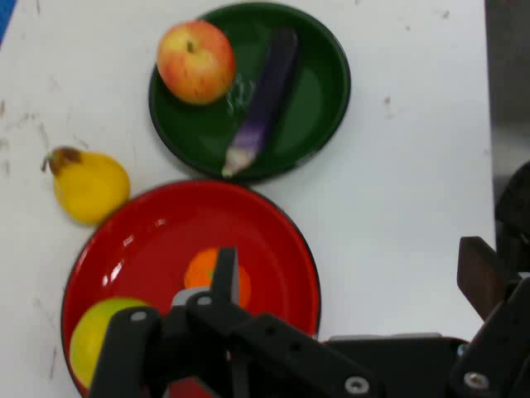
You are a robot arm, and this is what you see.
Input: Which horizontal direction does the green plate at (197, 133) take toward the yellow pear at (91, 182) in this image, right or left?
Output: left
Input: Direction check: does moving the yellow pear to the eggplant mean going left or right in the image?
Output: right
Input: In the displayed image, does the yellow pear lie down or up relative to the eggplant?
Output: down
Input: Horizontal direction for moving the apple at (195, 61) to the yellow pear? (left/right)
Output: left
